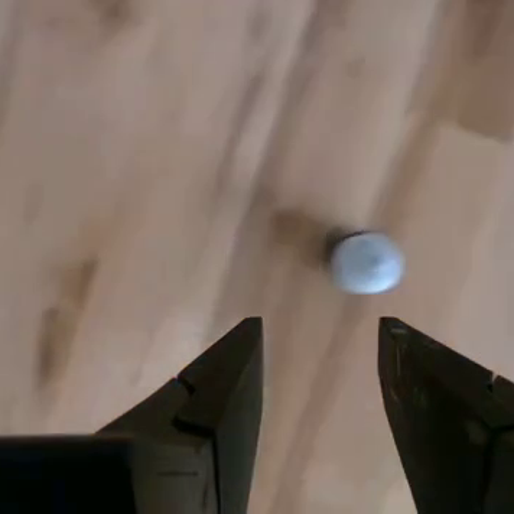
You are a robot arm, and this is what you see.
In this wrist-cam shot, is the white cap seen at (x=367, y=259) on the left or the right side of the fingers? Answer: right
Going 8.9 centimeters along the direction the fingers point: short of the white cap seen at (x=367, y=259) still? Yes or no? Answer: no
